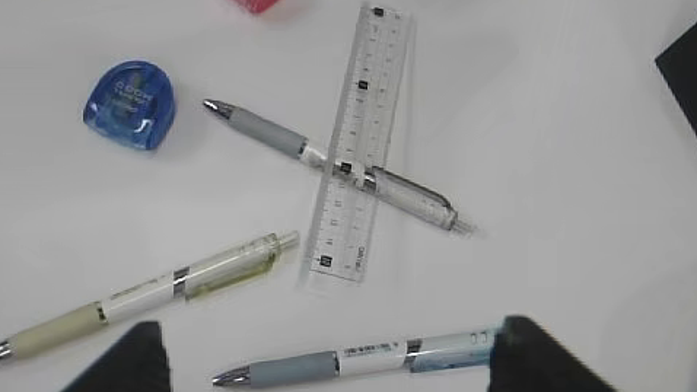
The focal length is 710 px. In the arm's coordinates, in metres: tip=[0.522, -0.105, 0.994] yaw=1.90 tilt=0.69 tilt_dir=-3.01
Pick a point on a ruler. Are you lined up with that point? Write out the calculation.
Ruler: pixel (343, 213)
Going straight down, the gripper lands at: (246, 362)
Offset right in the picture ≈ 0.047 m
Offset up in the picture ≈ 0.070 m
Picture right, in the arm's axes = (cos(yaw), sin(yaw)) = (cos(1.90), sin(1.90)) = (-0.323, 0.946)
Picture up, in the arm's axes = (-sin(yaw), cos(yaw)) = (-0.946, -0.323)
Move = offset right × picture right + offset up × picture up = 0.047 × (-0.323, 0.946) + 0.070 × (-0.946, -0.323) = (-0.081, 0.022) m
Target = tip + move = (0.522, -0.105) + (-0.081, 0.022) = (0.441, -0.083) m
Length of the move = √((-0.081)² + 0.022²) = 0.084 m
Lined up (within 0.02 m)? 0.084 ≥ 0.02, so no
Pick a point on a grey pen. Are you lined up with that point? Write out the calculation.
Grey pen: pixel (409, 196)
Going straight down, the gripper lands at: (246, 362)
Offset right in the picture ≈ 0.079 m
Offset up in the picture ≈ 0.079 m
Picture right, in the arm's axes = (cos(yaw), sin(yaw)) = (cos(1.90), sin(1.90)) = (-0.323, 0.946)
Picture up, in the arm's axes = (-sin(yaw), cos(yaw)) = (-0.946, -0.323)
Move = offset right × picture right + offset up × picture up = 0.079 × (-0.323, 0.946) + 0.079 × (-0.946, -0.323) = (-0.100, 0.049) m
Target = tip + move = (0.522, -0.105) + (-0.100, 0.049) = (0.422, -0.056) m
Length of the move = √((-0.100)² + 0.049²) = 0.111 m
Lined up (within 0.02 m)? 0.111 ≥ 0.02, so no
